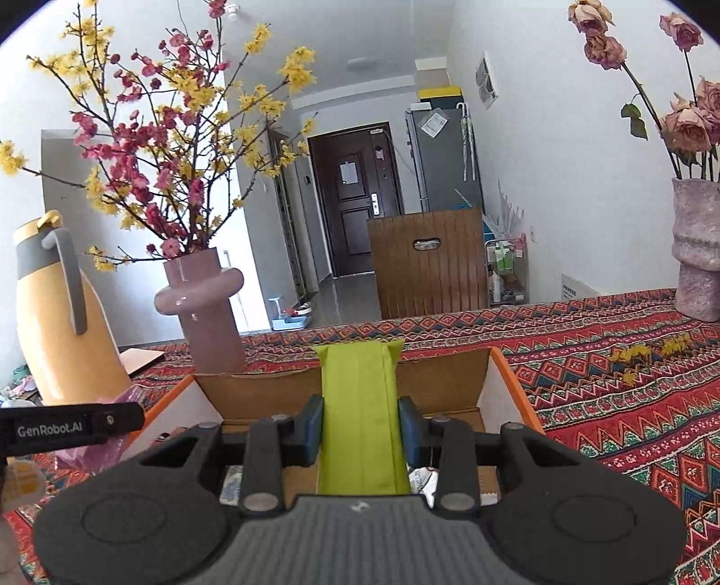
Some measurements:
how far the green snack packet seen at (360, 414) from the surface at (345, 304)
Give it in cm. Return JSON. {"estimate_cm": 336.0}
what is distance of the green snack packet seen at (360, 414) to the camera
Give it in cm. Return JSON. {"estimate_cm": 12.0}
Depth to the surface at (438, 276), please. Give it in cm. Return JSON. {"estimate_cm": 110.4}
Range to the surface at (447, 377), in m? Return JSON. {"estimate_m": 0.306}
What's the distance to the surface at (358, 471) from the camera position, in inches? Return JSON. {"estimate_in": 4.0}
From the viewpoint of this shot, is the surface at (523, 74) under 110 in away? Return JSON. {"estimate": true}
